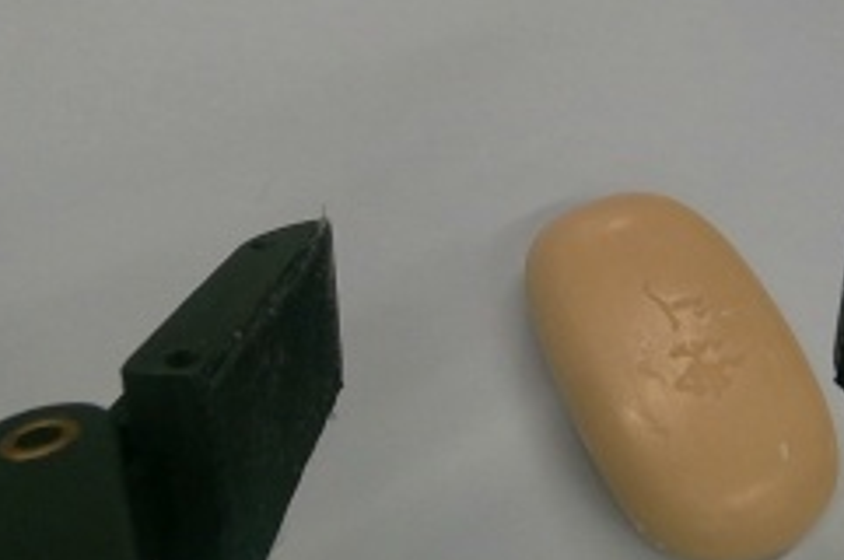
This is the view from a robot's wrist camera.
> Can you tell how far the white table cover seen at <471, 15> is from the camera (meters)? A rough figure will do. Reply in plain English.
From the lens, the white table cover seen at <471, 15> is about 0.25 m away.
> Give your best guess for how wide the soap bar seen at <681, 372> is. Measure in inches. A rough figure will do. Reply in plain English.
A gripper closing on the soap bar seen at <681, 372> needs an opening of about 2 in.
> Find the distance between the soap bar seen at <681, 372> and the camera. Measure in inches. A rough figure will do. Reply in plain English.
The soap bar seen at <681, 372> lies at roughly 7 in from the camera.
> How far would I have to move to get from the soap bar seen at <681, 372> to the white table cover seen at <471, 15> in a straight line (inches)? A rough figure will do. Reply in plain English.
A straight line from the soap bar seen at <681, 372> to the white table cover seen at <471, 15> would be 6 in long.
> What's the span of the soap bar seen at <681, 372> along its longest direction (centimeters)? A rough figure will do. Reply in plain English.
The object referred to as the soap bar seen at <681, 372> is roughly 9 cm long.
